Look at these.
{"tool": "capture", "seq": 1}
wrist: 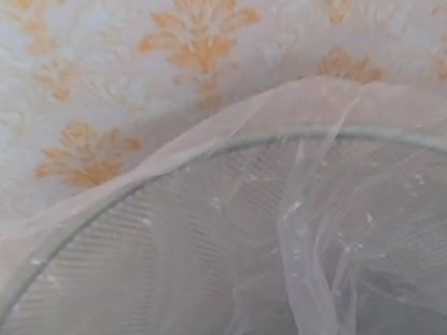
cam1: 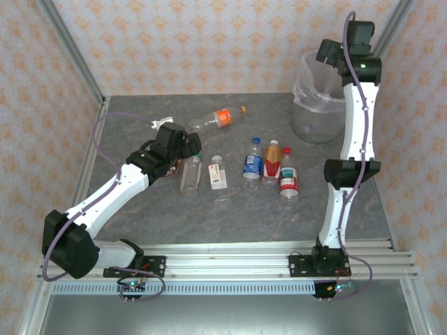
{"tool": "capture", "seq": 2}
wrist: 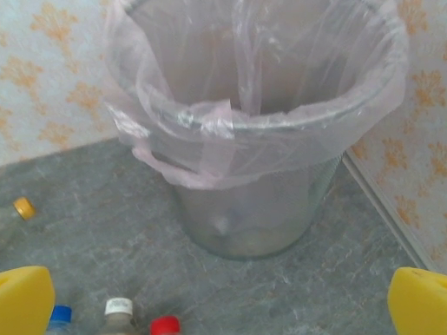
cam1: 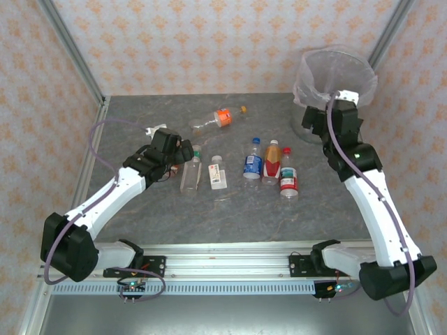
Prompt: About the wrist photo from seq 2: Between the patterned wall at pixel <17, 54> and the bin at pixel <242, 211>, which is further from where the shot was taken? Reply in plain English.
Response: My answer is the patterned wall.

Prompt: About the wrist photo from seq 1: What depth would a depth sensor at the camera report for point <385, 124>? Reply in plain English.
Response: 266 millimeters.

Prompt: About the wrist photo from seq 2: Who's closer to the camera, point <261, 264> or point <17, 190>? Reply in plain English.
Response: Closer: point <261, 264>

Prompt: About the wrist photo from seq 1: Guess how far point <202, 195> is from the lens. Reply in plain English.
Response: It's roughly 271 millimeters from the lens.

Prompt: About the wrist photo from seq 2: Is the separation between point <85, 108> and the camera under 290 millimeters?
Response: Nope

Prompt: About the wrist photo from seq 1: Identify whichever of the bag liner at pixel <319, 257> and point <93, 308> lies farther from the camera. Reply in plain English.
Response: The bag liner at pixel <319, 257> sits farther back.

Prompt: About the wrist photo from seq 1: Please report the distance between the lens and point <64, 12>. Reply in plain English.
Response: Its depth is about 283 millimeters.

